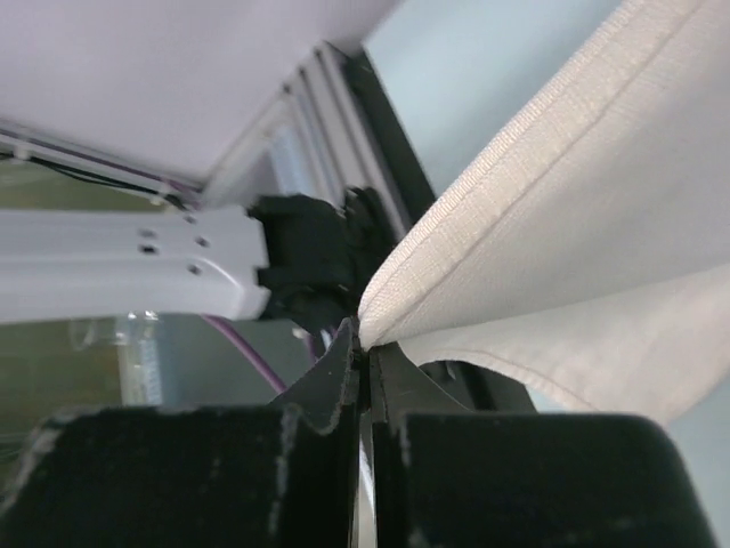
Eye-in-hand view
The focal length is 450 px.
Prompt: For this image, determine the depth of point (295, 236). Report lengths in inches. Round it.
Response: About 12 inches

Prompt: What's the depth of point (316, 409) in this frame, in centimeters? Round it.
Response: About 8 centimeters

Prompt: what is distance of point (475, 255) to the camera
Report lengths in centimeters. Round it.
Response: About 11 centimeters

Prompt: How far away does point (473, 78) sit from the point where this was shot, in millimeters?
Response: About 380 millimeters

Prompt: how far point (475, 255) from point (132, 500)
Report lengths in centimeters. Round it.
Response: About 10 centimeters

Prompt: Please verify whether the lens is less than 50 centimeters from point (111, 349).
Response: No

